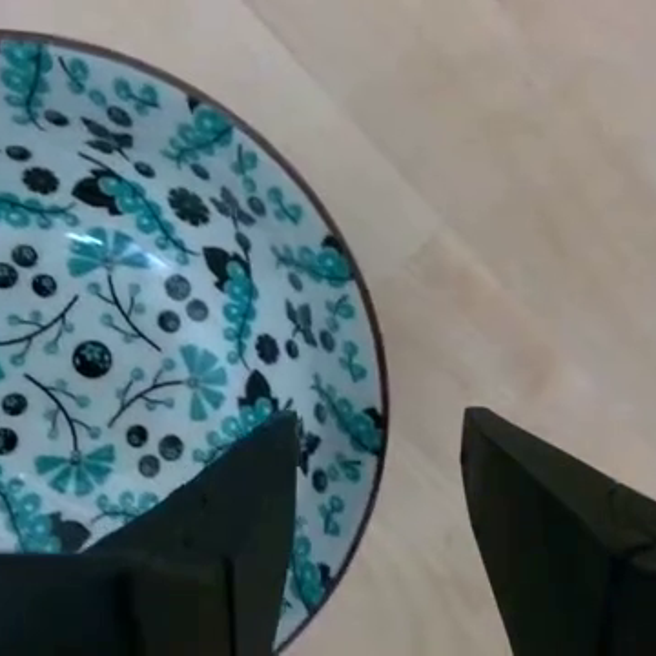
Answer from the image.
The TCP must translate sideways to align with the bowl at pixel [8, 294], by 3.3 inches to the left.
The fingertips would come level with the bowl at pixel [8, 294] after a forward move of 1.5 inches.
